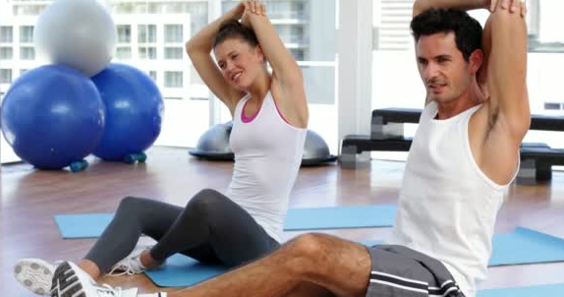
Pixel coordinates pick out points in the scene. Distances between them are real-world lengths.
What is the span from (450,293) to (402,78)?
4961mm

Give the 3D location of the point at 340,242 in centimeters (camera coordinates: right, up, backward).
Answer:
(14, -22, -221)

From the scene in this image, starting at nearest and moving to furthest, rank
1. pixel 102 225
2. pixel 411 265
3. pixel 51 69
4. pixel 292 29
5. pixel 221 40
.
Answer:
1. pixel 411 265
2. pixel 221 40
3. pixel 102 225
4. pixel 51 69
5. pixel 292 29

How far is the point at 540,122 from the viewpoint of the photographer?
19.5 ft

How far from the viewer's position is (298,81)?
306 cm

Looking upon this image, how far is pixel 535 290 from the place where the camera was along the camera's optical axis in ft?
10.6

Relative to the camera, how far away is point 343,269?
2.16 meters

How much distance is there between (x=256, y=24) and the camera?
3.08 metres

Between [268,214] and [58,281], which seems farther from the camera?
[268,214]

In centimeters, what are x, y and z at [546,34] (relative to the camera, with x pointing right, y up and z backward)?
(181, 77, -633)

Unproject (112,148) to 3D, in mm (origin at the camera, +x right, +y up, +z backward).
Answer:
(-1220, 4, -6694)

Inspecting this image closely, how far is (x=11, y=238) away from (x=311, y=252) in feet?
7.52

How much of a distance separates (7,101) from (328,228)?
274 cm

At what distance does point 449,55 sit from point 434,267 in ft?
1.73

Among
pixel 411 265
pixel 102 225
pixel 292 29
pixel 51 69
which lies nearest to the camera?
pixel 411 265

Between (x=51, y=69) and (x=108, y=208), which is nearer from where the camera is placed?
(x=108, y=208)

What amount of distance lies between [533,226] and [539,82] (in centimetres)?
212

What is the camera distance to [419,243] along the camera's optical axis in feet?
7.42

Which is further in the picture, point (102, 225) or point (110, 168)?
point (110, 168)

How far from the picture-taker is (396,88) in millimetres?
7030

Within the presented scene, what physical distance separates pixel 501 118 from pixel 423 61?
0.26m

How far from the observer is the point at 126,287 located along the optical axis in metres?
3.20

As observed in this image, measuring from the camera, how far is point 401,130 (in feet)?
21.9
